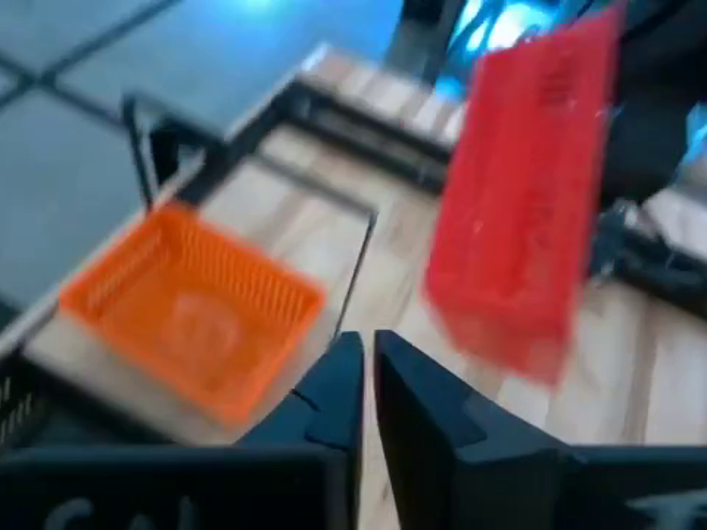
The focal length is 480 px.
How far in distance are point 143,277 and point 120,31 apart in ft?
7.164

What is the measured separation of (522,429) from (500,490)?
0.019m

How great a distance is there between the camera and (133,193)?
1.550 m

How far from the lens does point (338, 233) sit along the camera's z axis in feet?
1.689

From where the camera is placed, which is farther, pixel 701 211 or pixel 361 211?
pixel 701 211

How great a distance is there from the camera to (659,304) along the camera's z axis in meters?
0.534

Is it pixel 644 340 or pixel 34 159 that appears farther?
pixel 34 159

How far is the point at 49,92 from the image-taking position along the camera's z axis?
1769mm

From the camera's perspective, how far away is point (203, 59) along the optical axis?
6.696ft

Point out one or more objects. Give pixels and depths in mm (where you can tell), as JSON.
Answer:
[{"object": "red basket", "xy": [525, 206]}, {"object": "orange basket", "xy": [193, 301], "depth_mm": 384}, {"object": "shelf", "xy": [287, 206], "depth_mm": 522}]

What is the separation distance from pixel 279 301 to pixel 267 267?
33 millimetres

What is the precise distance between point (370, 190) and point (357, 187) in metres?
0.016

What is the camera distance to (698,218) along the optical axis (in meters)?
0.616

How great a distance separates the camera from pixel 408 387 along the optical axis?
0.076 meters

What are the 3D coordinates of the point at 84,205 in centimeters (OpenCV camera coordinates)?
(-87.5, -19.4, 149.1)

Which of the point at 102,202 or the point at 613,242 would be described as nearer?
the point at 613,242

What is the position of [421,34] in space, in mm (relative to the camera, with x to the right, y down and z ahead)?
(324, -1106, 2315)

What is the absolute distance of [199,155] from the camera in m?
0.523
